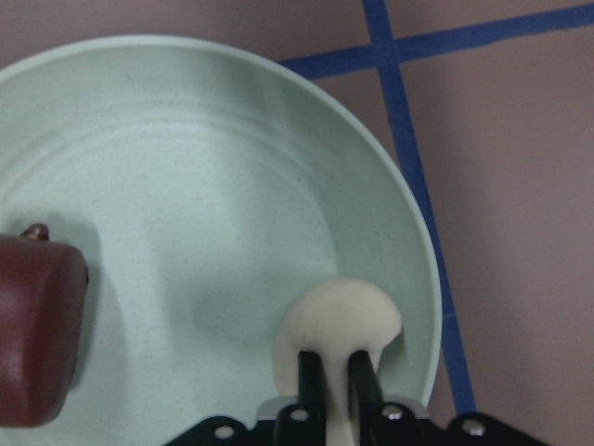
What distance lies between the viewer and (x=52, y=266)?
0.138 m

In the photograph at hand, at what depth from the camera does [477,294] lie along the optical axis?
19.2 centimetres

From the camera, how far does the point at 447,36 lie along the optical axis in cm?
18.7

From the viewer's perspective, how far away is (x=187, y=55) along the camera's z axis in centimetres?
14.6

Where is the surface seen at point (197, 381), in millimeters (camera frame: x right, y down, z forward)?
(-41, 64, 171)

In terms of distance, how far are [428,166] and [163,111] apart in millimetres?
112

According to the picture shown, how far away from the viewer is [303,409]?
11.4 cm

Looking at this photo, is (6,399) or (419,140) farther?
(419,140)

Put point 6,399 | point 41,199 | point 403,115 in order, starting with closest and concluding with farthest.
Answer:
point 6,399 < point 41,199 < point 403,115

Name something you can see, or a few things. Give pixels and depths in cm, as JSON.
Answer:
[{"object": "cream-white bun", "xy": [346, 315], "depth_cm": 15.5}, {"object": "dark reddish-brown bun", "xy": [36, 325], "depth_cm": 13.0}, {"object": "pale green plate", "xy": [205, 168], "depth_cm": 16.9}]

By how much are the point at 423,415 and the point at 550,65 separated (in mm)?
168

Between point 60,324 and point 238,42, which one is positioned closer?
point 60,324

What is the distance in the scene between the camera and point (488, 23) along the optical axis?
0.623 ft

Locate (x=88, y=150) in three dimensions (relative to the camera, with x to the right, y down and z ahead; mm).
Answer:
(-79, -27, 160)

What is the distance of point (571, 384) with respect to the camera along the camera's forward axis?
0.201m

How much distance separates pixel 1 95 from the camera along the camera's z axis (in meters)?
0.137

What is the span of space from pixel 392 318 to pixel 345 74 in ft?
0.331

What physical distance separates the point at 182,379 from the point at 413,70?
160 millimetres
